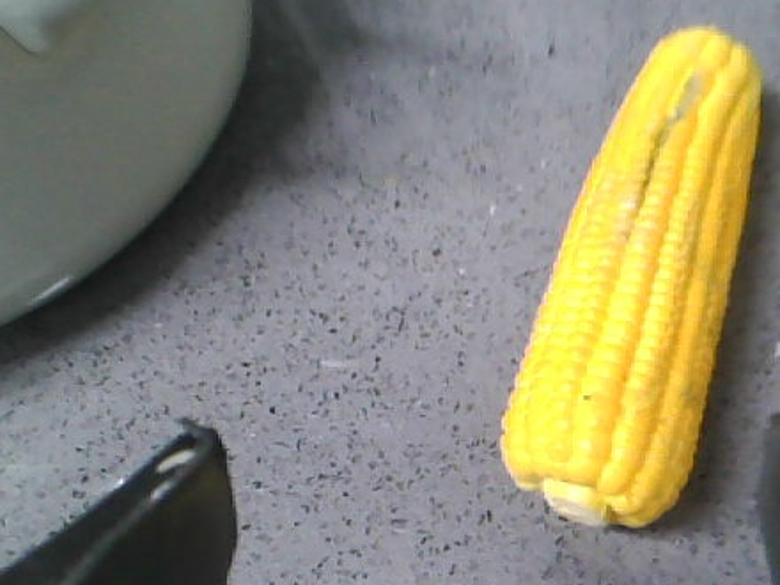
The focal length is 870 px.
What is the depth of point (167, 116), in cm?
29.0
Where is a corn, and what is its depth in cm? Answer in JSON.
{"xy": [601, 419], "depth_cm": 20.6}
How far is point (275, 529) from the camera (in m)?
0.26
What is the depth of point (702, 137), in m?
0.25
